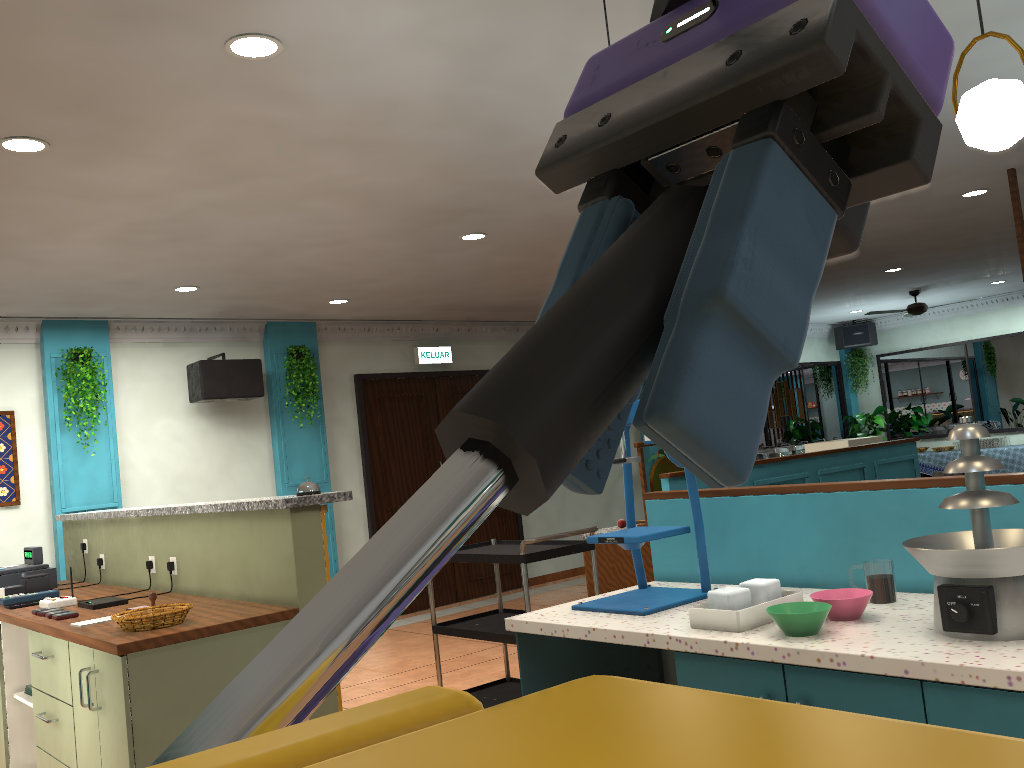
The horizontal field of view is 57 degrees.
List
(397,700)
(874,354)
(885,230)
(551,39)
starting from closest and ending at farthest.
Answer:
(397,700)
(551,39)
(885,230)
(874,354)

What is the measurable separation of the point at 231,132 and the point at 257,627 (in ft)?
5.974

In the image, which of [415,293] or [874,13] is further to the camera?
[415,293]

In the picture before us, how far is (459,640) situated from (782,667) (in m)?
5.200

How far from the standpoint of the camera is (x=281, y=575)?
3438 mm

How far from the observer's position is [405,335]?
28.671ft

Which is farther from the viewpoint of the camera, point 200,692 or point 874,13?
point 200,692

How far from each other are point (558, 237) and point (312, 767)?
5.937 metres

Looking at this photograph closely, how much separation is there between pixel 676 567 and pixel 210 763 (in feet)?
9.744

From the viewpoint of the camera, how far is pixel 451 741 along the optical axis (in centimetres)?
11.2

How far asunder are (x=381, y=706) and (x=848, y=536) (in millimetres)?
2582

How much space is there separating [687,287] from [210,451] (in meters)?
7.676

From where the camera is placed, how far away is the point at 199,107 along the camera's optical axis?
331.6 cm

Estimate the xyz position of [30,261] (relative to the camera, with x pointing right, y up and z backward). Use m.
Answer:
(-2.609, 0.664, -5.151)

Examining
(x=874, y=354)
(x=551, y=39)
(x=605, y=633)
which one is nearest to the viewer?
(x=605, y=633)

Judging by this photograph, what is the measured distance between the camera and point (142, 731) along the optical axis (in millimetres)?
2963

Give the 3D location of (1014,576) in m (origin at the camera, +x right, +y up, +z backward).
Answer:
(0.963, -0.369, -1.821)

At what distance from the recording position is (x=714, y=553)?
286.6cm

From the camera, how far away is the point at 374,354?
8.537 meters

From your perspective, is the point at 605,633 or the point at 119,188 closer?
the point at 605,633

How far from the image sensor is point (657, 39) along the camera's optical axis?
26.0cm

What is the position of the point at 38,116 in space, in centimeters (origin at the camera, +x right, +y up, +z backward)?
(-161.6, 91.3, -324.4)

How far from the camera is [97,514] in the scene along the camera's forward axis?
501.8 cm
